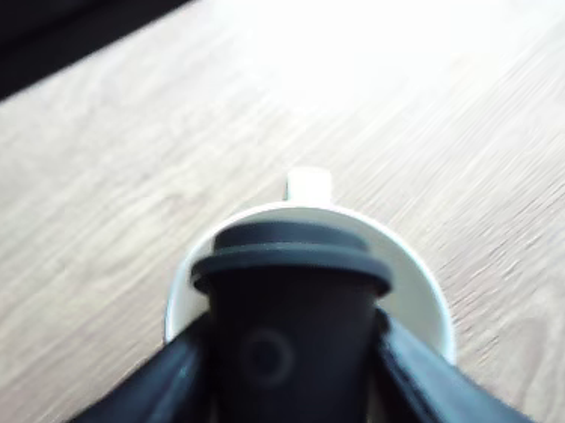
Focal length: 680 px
Prompt: Is point (59, 20) more than 10 centimetres from where the picture was taken?
Response: Yes.

Prompt: Is point (137, 175) more than 10 centimetres from where the picture was taken?
Response: Yes.

Prompt: Is point (171, 389) more than 20 centimetres from where the picture was taken?
Response: No.

Prompt: Is point (372, 319) more than 20 centimetres from where the picture was taken?
Response: No.

Prompt: Is point (535, 66) more than 57 centimetres from where the picture was taken?
Response: No.

Prompt: Is point (522, 98) more than 87 centimetres from where the picture was taken?
Response: No.

Prompt: Looking at this photo, what's the depth of point (467, 365)?
Response: 28.1 centimetres.

Prompt: Any idea how far point (467, 365) is from point (535, 66)?
Response: 17.8 centimetres.

